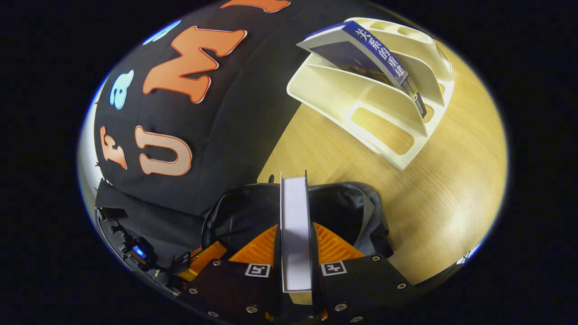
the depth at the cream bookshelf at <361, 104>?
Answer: 308mm.
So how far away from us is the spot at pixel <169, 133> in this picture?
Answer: 440mm.
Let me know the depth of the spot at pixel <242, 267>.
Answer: 62mm.
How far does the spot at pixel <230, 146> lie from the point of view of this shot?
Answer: 616mm.
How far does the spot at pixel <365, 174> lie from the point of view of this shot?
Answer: 288mm.
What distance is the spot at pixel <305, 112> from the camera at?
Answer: 543mm.
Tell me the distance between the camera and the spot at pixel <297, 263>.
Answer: 106mm.
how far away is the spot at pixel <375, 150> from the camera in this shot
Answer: 159mm.
